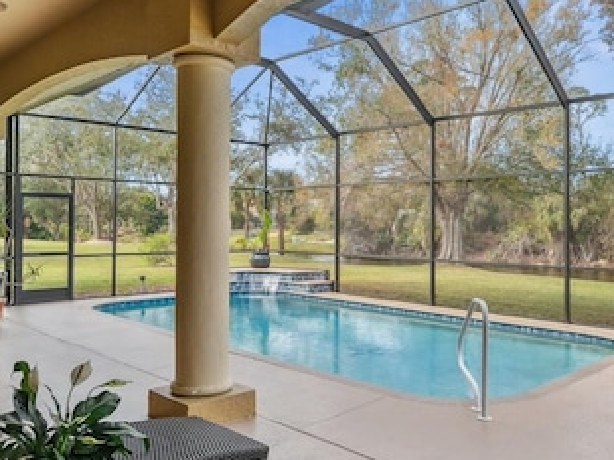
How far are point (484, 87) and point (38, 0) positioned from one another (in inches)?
285

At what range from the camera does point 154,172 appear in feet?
40.7

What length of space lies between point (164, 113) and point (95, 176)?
189 centimetres

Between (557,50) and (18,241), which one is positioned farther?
(18,241)

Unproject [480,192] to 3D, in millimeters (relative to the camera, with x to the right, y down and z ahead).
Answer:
(3368, -726, 11191)

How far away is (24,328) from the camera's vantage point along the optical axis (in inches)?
335

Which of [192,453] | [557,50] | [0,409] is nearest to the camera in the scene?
[192,453]

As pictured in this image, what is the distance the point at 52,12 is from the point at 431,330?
6.67 meters

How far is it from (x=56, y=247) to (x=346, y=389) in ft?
25.2

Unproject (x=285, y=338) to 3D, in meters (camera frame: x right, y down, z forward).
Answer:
(-0.29, 1.65, 9.22)

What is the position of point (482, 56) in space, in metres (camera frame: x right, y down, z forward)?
(3.08, -3.02, 10.08)

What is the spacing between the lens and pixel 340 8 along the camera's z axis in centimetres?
812

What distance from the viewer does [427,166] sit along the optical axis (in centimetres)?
1115

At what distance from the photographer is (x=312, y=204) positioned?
13058 mm

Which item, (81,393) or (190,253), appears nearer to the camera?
(190,253)

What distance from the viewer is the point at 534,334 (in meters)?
8.33

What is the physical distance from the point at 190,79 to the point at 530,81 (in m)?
7.21

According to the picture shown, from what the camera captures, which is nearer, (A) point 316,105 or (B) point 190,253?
(B) point 190,253

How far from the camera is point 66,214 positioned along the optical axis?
37.0ft

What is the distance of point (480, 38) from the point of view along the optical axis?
9.78 m

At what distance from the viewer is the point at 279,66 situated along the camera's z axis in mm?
11197

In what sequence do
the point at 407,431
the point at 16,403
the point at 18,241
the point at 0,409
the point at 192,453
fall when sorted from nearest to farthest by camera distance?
the point at 16,403 < the point at 192,453 < the point at 407,431 < the point at 0,409 < the point at 18,241

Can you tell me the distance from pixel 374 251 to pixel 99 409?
10.5 metres
